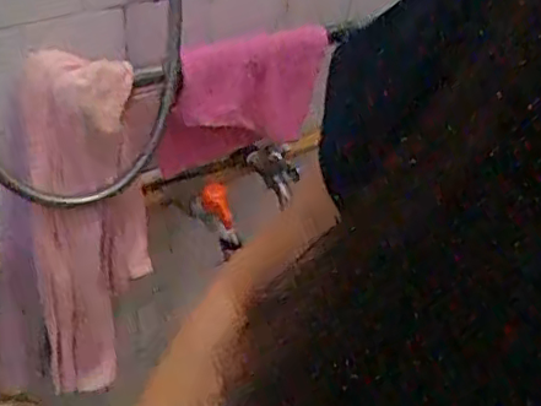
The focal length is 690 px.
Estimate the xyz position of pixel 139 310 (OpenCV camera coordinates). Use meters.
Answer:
(-0.179, 0.147, 0.940)

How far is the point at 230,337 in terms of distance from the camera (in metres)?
0.45

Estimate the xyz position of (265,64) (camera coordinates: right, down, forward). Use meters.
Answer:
(-0.005, -0.143, 0.713)

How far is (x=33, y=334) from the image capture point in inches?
32.09

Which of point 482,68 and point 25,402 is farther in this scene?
point 25,402

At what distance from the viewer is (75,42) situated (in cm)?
71.1

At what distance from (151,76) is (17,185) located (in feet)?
0.54

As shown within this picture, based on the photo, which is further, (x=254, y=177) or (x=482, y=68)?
(x=254, y=177)

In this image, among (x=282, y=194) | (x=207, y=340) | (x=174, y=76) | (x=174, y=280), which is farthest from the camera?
(x=174, y=280)

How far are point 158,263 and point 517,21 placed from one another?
21.72 inches

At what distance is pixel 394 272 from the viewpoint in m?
0.54

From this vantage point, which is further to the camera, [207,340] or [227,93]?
[227,93]

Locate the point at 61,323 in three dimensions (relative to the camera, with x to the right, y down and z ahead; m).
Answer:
(-0.233, 0.134, 0.771)

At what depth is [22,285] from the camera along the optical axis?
76.2cm

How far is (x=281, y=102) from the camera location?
776 mm

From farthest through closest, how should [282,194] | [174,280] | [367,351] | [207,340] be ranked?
[174,280], [282,194], [367,351], [207,340]

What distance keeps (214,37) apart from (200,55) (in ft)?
0.11

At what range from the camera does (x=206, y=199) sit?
0.80 m

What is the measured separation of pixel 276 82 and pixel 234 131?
7.0 cm

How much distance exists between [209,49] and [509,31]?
0.29 metres

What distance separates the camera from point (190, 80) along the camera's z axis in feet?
2.16

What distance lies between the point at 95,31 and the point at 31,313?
330mm

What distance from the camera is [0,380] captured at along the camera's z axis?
82.0 cm
